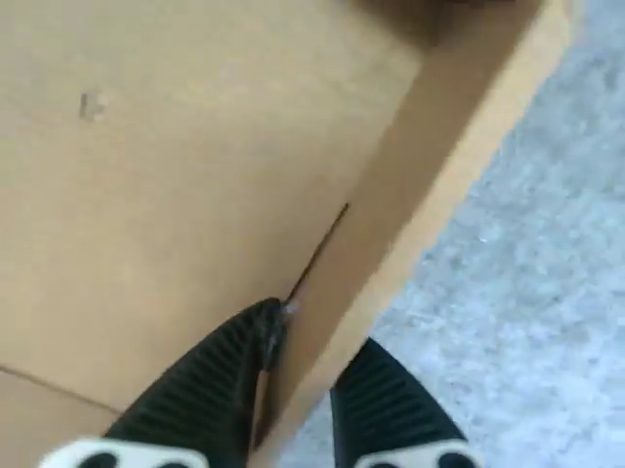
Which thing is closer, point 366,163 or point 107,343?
point 366,163

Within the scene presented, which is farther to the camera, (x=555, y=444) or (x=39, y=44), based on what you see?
(x=555, y=444)

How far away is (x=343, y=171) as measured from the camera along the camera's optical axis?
108mm

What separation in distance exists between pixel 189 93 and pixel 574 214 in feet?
0.32

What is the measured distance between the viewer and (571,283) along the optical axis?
12.0 centimetres

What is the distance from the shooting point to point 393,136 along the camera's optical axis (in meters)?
0.10

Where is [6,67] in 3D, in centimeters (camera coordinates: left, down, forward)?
(7.3, -3.8, 10.0)

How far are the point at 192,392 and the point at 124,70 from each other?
7.2 cm

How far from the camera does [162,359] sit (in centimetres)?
13.4

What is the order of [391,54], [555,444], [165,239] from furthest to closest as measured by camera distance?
[555,444], [165,239], [391,54]

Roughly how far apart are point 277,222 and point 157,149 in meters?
0.03

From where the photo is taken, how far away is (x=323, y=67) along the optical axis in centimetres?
9.8

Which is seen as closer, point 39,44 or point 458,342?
point 39,44

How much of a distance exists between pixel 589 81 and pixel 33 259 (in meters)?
0.15

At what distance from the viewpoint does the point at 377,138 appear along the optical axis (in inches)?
4.10

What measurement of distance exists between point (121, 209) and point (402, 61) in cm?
7.8

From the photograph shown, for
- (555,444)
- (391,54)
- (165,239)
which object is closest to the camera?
(391,54)

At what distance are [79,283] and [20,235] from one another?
1.9cm

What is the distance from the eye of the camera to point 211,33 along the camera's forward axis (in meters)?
0.10

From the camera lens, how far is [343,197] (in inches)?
4.36

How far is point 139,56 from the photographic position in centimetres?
9.8

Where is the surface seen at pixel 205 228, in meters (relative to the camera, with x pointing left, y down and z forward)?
(0.031, -0.002, 0.116)

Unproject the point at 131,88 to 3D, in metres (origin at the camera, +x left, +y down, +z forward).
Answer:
(0.044, -0.034, 0.101)
